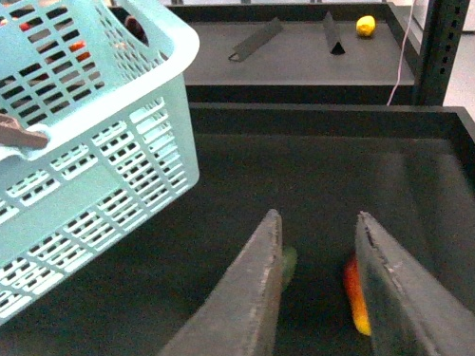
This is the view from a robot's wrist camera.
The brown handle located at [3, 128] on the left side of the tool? Yes.
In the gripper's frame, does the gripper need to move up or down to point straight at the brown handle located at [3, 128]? Down.
